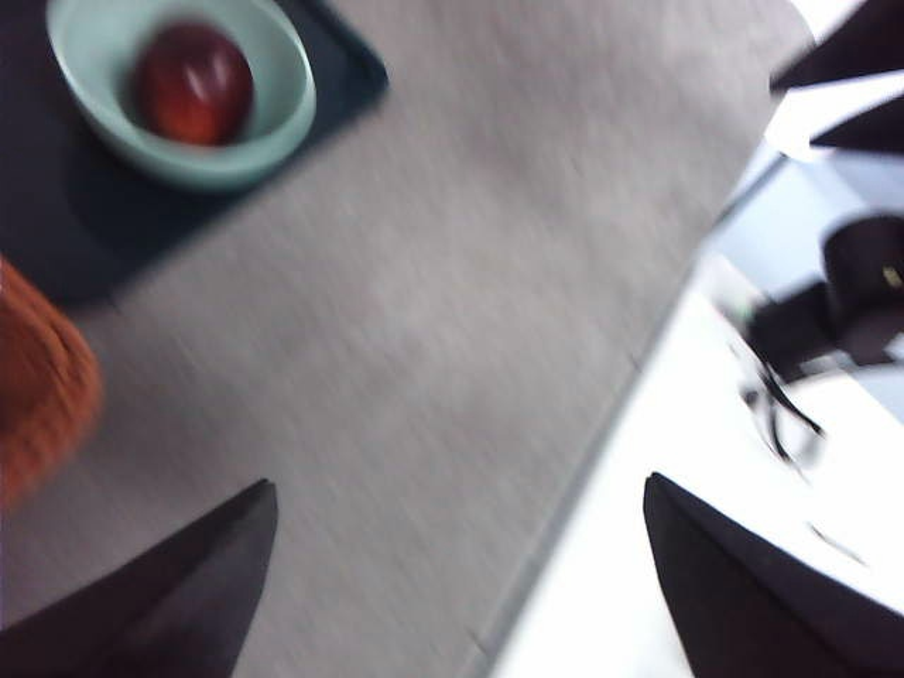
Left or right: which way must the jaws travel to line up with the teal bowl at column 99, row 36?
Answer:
It's left for the teal bowl.
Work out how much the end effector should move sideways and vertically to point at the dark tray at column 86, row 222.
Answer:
The move is 7.6 inches left and 0.5 inches up.
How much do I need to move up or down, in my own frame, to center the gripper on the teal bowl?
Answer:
Just 4.0 inches up.
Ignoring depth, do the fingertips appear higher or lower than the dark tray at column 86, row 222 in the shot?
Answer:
In the shot, the fingertips appear lower than the dark tray at column 86, row 222.
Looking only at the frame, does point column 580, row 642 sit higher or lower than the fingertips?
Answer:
Point column 580, row 642 is lower in the frame.
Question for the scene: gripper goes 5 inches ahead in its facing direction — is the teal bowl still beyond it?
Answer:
yes
